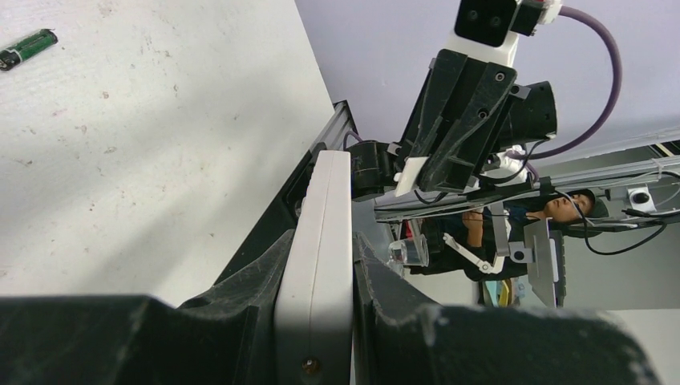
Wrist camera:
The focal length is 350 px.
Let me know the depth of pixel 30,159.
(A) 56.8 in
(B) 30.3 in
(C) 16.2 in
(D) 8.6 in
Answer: D
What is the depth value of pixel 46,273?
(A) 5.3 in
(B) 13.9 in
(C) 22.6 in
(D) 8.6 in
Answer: D
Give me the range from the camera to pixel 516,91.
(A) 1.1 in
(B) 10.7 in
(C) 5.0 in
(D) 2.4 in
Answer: B
